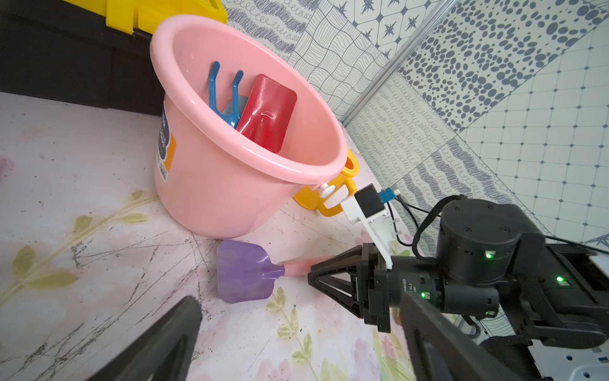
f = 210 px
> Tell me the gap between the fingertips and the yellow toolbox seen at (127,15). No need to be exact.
31 cm
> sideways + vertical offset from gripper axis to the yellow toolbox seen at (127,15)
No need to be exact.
18 cm left, 14 cm up
